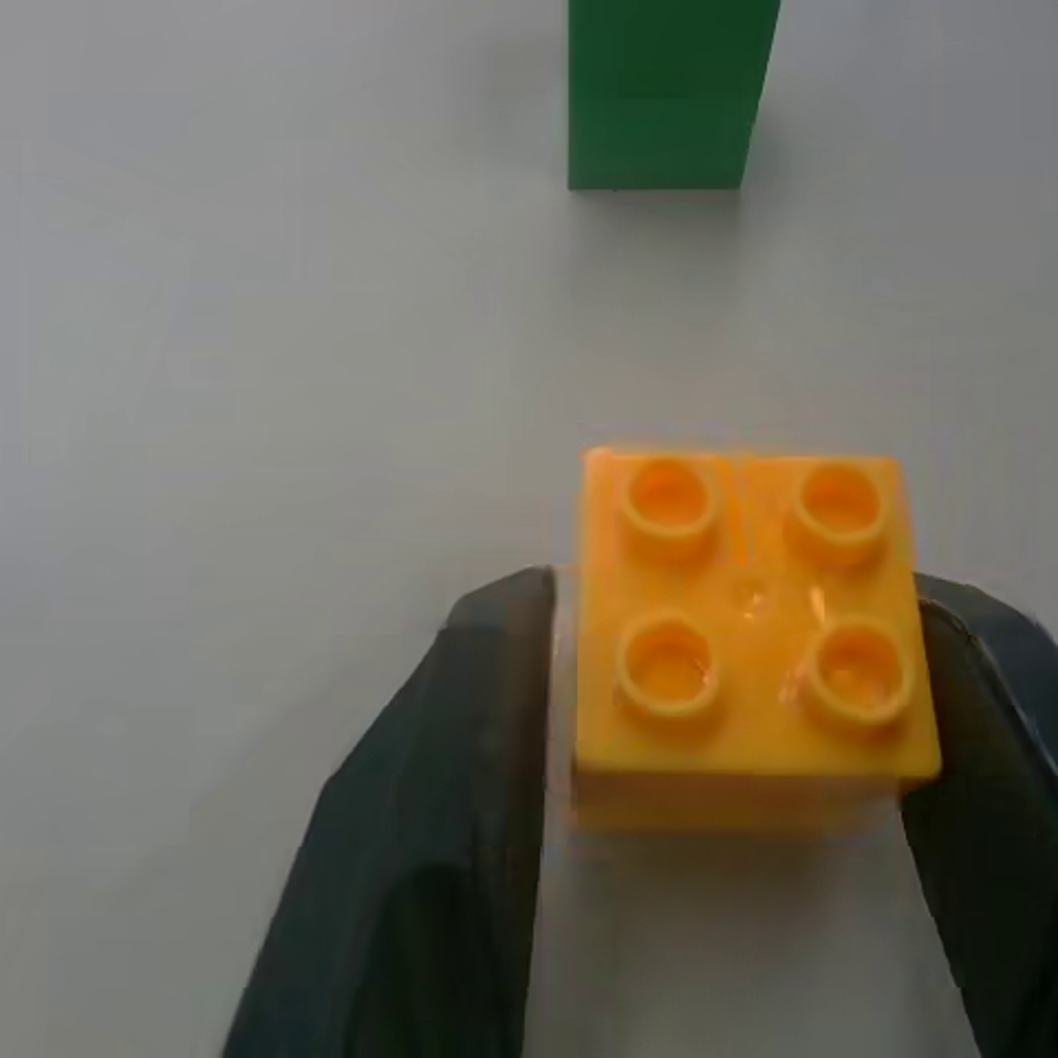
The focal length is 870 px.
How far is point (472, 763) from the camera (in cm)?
6.5
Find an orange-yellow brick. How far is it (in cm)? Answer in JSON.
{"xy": [757, 688], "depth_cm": 7.8}
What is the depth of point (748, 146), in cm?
14.4
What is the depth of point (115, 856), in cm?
9.8
